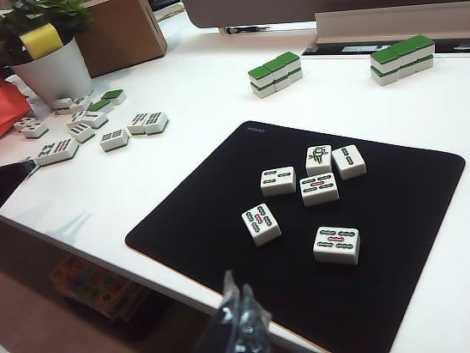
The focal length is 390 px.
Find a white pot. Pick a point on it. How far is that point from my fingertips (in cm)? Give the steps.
Where the fingertips would meet: pixel (239, 297), depth ~ 9.6 cm
White pot: pixel (58, 76), depth ~ 90.6 cm
Forward = object depth - fingertip depth = 90.6 - 9.6 = 81.0 cm
Right of the fingertips ~ -49.3 cm
Down from the fingertips ~ -19.8 cm
Total distance = sqrt(forward**2 + right**2 + down**2) = sqrt(81.0**2 + (-49.3)**2 + (-19.8)**2) = 96.9 cm
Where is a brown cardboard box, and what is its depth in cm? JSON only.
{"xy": [122, 29], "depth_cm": 103.0}
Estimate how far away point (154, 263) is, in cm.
48.1
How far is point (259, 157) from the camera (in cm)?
59.1
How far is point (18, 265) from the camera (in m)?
1.743
